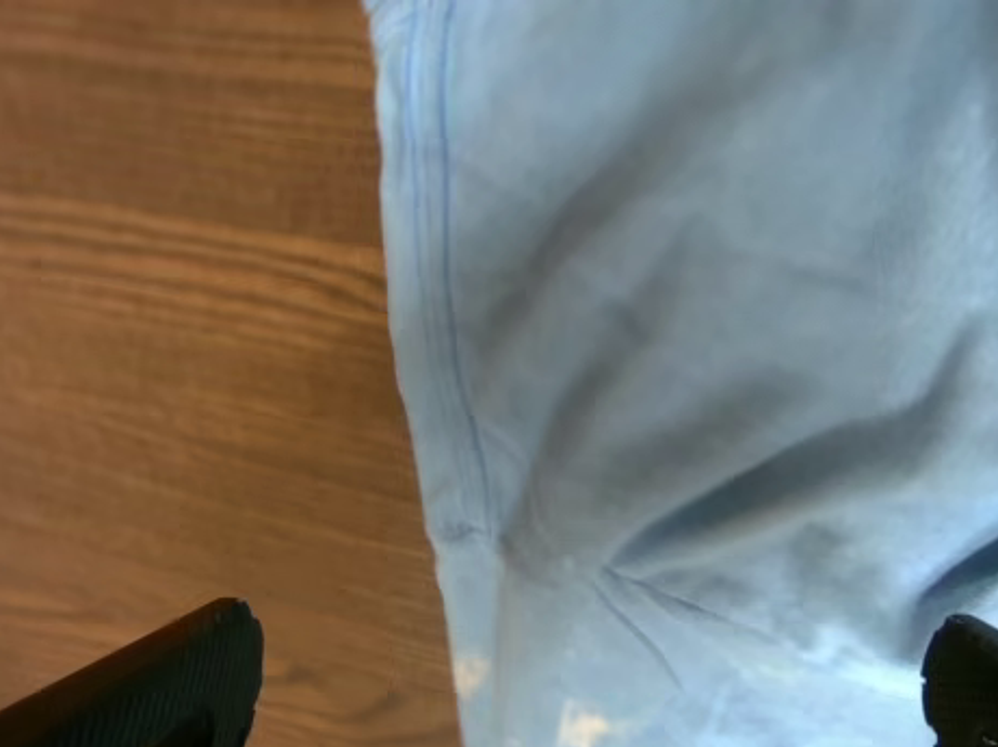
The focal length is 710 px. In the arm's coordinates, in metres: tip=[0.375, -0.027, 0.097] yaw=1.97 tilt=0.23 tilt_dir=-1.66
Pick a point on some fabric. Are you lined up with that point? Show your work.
Fabric: at (838, 269)
Going straight down, the gripper lands at: (672, 388)
Offset right in the picture ≈ 0.039 m
Offset up in the picture ≈ 0.034 m
Picture right, in the arm's axes = (cos(yaw), sin(yaw)) = (cos(1.97), sin(1.97)) = (-0.389, 0.921)
Picture up, in the arm's axes = (-sin(yaw), cos(yaw)) = (-0.921, -0.389)
Move = offset right × picture right + offset up × picture up = 0.039 × (-0.389, 0.921) + 0.034 × (-0.921, -0.389) = (-0.046, 0.023) m
Goal = tip + move = (0.375, -0.027) + (-0.046, 0.023) = (0.329, -0.004) m
Length of the move = √((-0.046)² + 0.023²) = 0.051 m
Lined up (within 0.02 m)? 0.051 ≥ 0.02, so no
